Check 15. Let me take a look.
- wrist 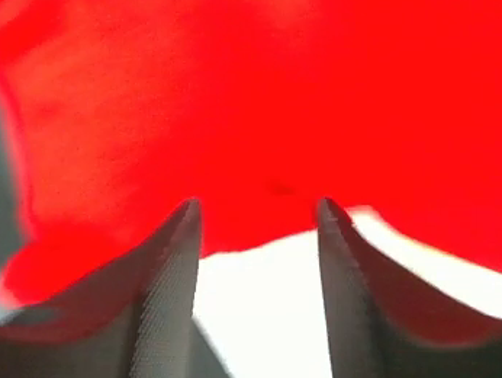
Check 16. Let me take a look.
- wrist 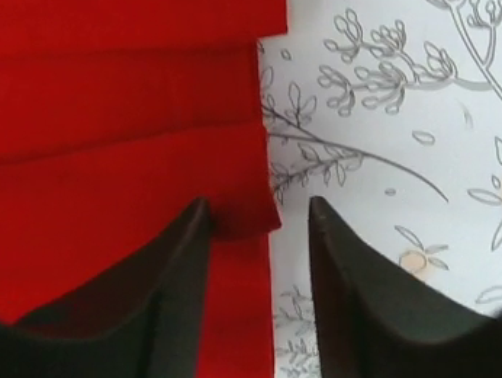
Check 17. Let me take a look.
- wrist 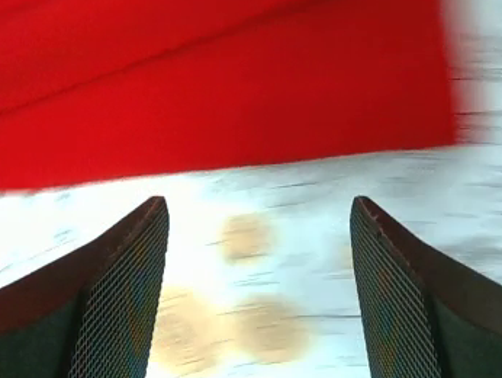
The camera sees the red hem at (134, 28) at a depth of 8 inches.
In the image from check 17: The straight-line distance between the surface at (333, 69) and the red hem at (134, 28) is 3 inches.
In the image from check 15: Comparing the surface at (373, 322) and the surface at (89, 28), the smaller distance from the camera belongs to the surface at (373, 322).
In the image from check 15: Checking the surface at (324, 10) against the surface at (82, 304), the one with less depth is the surface at (82, 304).
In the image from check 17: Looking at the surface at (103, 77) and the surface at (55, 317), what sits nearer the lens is the surface at (55, 317).
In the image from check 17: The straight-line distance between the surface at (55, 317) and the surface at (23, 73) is 7 inches.
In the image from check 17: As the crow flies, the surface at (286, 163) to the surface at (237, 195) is 1 inch.
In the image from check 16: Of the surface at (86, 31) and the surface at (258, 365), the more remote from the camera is the surface at (258, 365).
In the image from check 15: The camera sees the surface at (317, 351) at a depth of 10 inches.
